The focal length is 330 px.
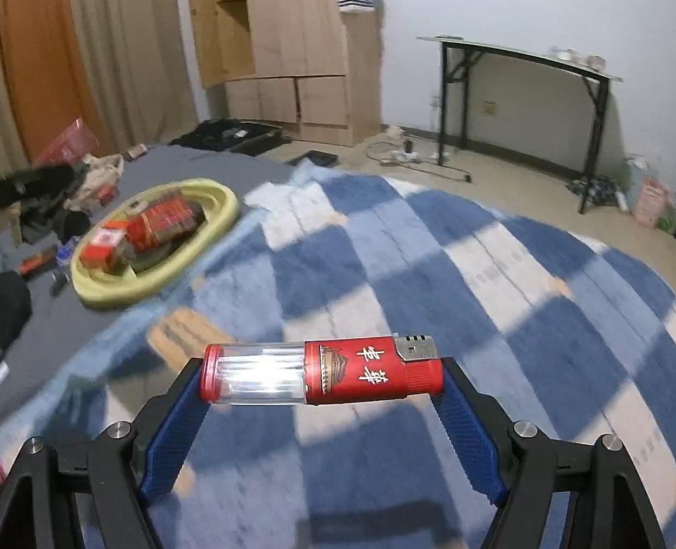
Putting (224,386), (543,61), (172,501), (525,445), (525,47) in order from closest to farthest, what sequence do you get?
(525,445) < (224,386) < (172,501) < (543,61) < (525,47)

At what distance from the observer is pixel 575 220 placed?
4.017 ft

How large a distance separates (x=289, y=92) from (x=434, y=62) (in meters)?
0.89

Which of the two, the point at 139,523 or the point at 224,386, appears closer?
the point at 139,523

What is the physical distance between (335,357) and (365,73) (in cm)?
201.6

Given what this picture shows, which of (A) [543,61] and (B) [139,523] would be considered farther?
(A) [543,61]

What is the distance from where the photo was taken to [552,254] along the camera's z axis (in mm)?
319

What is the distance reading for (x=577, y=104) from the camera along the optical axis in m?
1.27

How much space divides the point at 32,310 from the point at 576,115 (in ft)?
7.12

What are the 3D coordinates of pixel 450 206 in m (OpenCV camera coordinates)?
(0.144, -0.086, 0.409)

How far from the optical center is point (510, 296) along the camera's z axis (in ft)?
0.94

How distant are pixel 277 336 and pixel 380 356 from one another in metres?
0.20

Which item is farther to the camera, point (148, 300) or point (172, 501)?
point (148, 300)

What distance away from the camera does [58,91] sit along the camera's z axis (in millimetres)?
1192

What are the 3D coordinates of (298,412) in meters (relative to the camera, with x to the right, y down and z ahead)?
(-0.028, 0.101, 0.232)

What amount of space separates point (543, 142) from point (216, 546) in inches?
81.02

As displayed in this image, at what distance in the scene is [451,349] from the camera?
257 millimetres

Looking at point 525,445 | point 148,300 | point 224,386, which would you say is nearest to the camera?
point 525,445

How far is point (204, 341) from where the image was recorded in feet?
0.96

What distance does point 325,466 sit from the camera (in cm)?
19.8

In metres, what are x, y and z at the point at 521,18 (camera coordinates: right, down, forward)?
(0.968, -1.307, 1.161)

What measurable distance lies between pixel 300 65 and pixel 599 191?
5.839 feet

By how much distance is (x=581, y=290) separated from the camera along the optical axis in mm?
276
